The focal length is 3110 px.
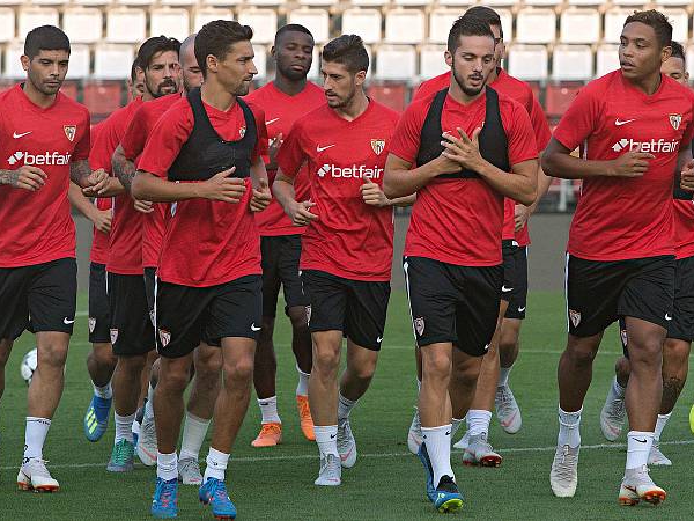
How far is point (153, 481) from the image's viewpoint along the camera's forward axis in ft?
50.5

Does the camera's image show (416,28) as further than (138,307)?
Yes

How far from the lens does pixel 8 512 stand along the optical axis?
13550 millimetres

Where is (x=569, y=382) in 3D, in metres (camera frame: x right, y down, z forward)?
(1.05, 0.58, 14.69)

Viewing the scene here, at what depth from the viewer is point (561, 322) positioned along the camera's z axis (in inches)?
1329

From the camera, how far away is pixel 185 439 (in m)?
14.3

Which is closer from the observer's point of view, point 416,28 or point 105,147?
point 105,147

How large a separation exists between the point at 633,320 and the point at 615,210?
55cm

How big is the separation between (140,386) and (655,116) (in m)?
4.07

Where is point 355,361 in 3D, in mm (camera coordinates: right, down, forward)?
(45, 529, 16235)

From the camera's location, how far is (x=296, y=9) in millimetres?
48919

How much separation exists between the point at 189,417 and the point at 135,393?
2726mm

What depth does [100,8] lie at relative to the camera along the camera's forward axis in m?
50.1

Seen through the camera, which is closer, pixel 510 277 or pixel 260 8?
pixel 510 277

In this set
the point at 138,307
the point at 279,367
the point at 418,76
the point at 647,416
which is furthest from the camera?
the point at 418,76

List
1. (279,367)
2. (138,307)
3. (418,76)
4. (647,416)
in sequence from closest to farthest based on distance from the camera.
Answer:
1. (647,416)
2. (138,307)
3. (279,367)
4. (418,76)

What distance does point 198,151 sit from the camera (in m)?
13.5

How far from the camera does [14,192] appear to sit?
15161 millimetres

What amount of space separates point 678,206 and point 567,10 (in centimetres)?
3232

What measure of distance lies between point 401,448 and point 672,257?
141 inches

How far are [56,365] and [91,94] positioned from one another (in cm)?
2957

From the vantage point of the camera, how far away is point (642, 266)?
1416 centimetres

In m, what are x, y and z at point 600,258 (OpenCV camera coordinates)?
(1.17, -0.01, 14.28)
